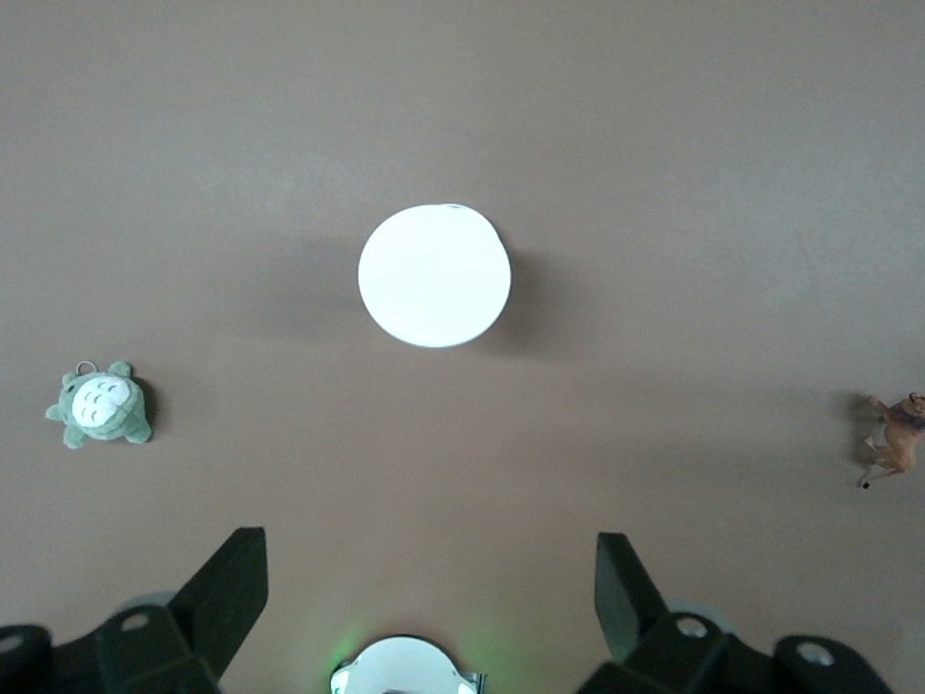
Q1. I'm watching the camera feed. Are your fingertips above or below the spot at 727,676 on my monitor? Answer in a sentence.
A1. In the picture, the fingertips are above the spot at 727,676.

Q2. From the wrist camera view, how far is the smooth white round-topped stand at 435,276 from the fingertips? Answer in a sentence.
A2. I estimate 284mm.

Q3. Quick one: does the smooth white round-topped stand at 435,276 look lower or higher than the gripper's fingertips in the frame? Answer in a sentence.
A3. The smooth white round-topped stand at 435,276 is higher in the frame.

